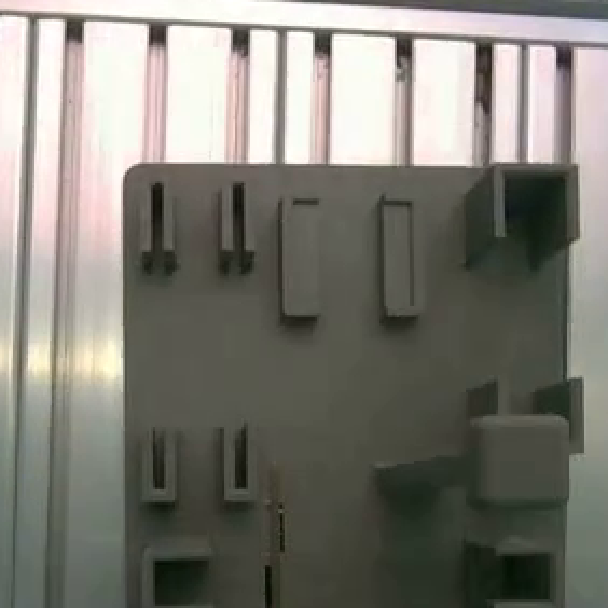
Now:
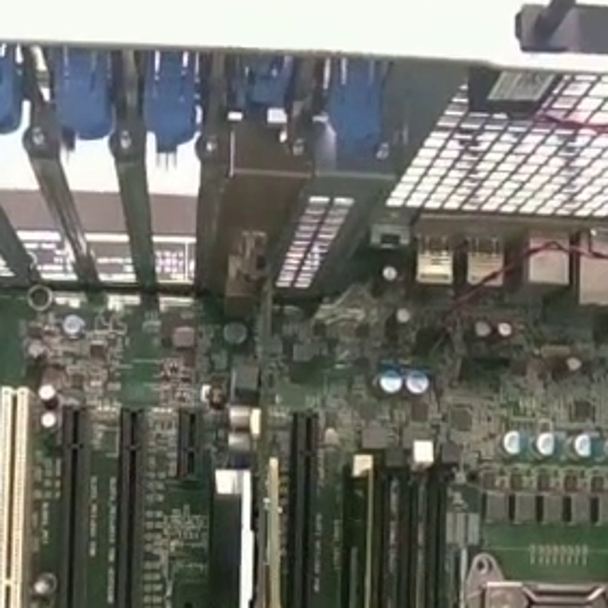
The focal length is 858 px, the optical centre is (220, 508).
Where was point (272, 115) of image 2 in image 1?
out of view
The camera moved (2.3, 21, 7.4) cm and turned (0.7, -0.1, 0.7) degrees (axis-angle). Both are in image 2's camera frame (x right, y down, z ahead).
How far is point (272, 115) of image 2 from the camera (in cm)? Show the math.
Same point in image 1: out of view, so can't triangulate
Estimated depth ~ 20.1 cm
